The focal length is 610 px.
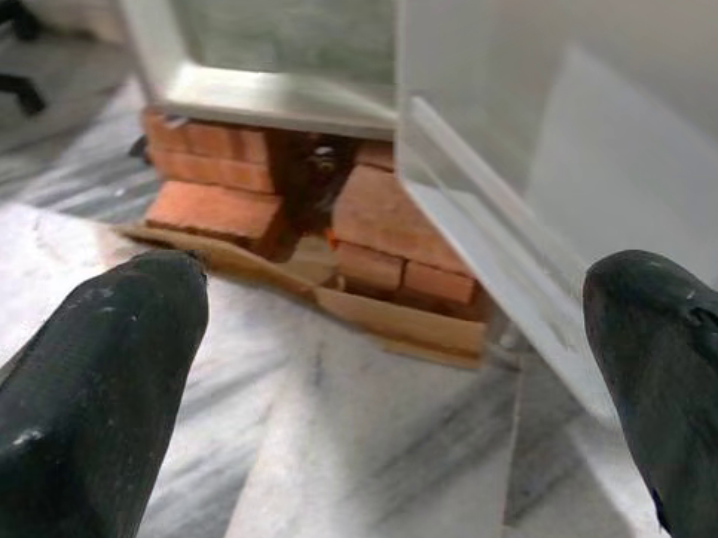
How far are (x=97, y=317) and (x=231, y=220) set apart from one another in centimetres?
87.9

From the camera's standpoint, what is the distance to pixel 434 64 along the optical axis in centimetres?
53.4

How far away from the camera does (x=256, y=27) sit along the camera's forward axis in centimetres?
81.4

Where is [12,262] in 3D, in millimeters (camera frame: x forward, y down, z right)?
(984, -11, -570)

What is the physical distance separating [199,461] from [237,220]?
0.354 metres

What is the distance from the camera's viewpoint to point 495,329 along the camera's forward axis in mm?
859

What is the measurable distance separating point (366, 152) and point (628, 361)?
76.0cm

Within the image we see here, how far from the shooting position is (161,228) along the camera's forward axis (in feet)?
3.093

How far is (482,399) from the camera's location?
32.36 inches

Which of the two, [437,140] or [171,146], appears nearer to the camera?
[437,140]

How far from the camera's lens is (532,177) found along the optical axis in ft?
1.804

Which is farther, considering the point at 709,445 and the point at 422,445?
the point at 422,445

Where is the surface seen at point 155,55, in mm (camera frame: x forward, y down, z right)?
(803, -288, -276)

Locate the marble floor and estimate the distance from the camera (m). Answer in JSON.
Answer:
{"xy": [369, 442], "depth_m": 0.793}

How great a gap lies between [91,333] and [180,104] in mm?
834

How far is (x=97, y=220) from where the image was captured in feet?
3.384

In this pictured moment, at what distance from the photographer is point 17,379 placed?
62 mm

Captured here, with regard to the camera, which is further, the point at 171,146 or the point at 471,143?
the point at 171,146
